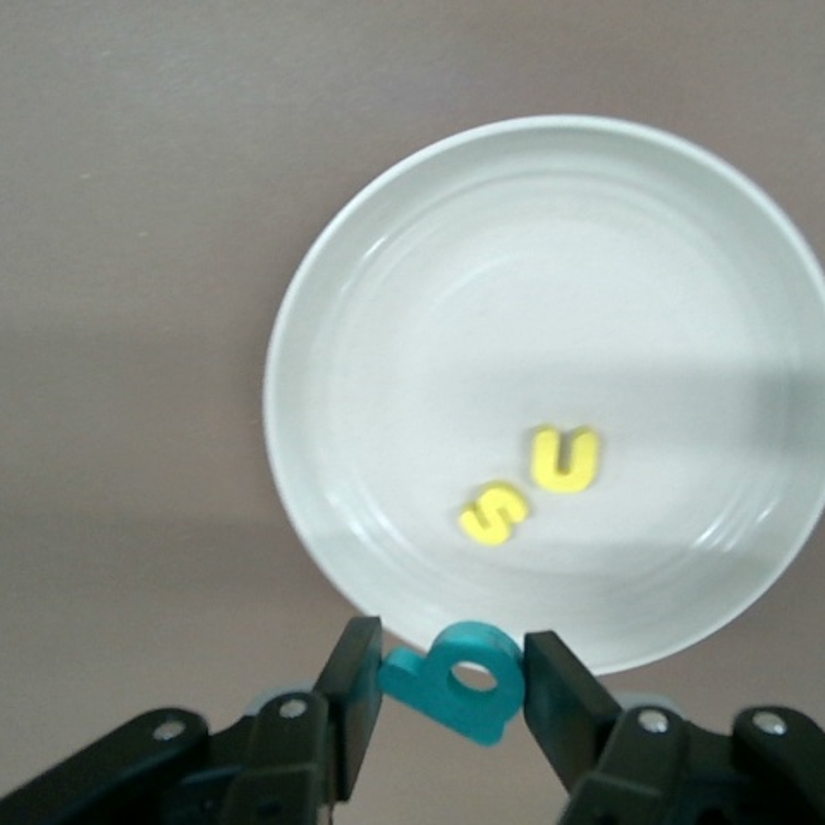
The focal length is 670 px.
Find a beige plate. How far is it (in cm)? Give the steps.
Pixel: (554, 258)
Edge pixels: (523, 630), (596, 118)
Size in the image = sqrt((596 - 523)^2 + (630 - 118)^2) = 517 px
True size: about 18.6 cm
Distance = focal length * true size / size in the image = 670 * 18.6 / 517 = 24.1 cm
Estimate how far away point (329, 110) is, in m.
0.225
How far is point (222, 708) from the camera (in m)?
0.289
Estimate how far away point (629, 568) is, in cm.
26.1
